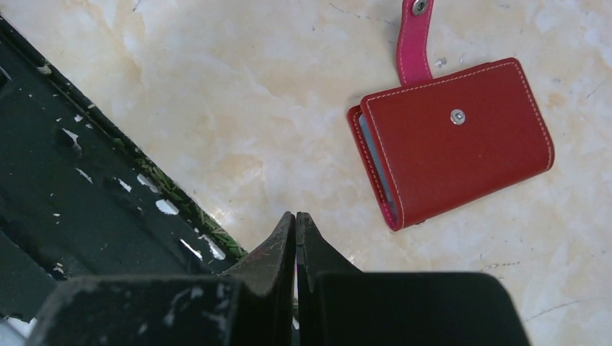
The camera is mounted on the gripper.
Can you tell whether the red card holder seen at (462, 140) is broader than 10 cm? Nope
